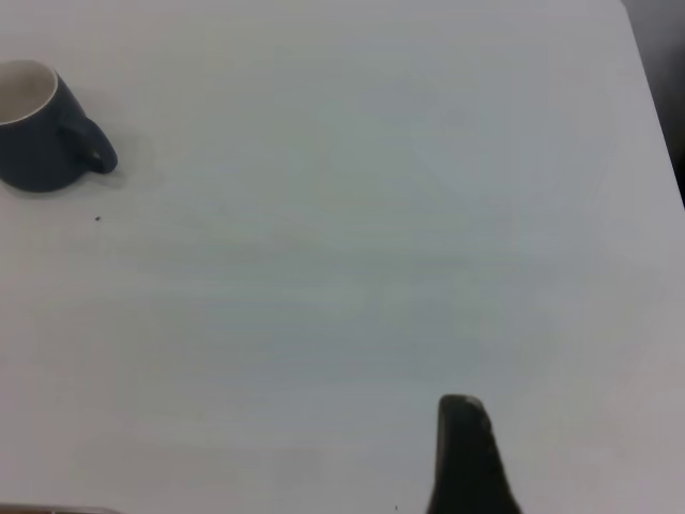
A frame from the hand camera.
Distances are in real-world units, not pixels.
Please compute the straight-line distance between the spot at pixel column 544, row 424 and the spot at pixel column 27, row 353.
39.2 cm
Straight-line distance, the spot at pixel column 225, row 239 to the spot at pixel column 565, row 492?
32.7 cm
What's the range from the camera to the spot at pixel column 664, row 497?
44.3 cm
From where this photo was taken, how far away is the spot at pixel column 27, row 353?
50.8 cm
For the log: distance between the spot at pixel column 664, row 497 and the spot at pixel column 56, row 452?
42.2 cm
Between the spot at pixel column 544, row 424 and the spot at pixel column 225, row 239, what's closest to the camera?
The spot at pixel column 544, row 424
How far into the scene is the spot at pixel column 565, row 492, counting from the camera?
44.6 cm
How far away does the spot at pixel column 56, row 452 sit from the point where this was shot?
46.7 cm
